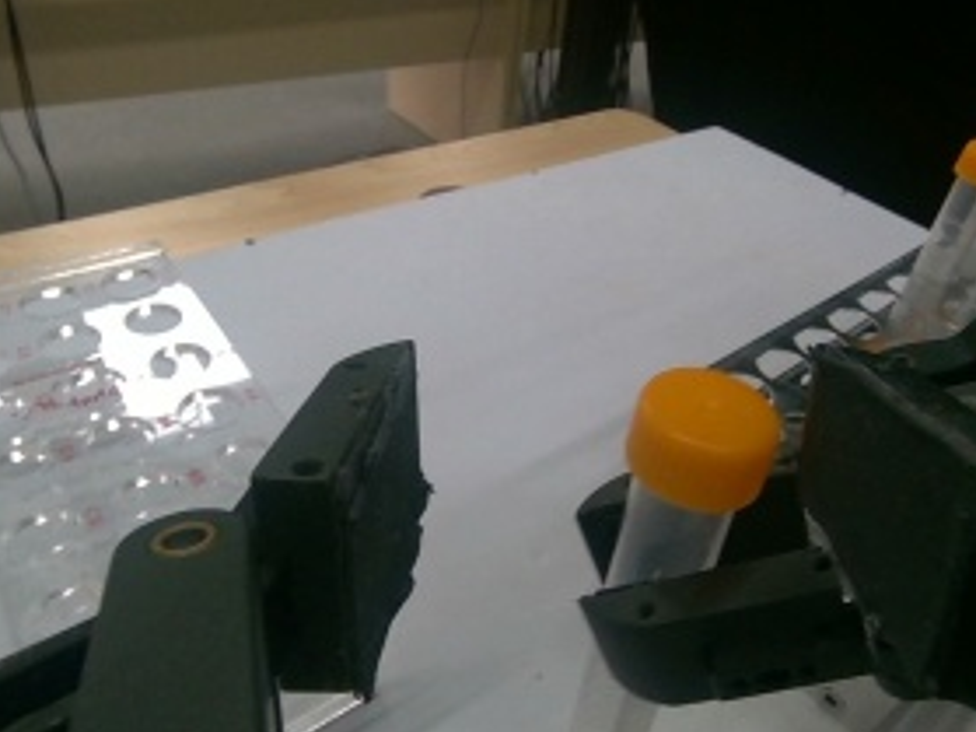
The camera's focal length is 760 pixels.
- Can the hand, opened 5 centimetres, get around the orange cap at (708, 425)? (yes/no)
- yes
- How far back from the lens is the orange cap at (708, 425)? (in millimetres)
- 110 millimetres
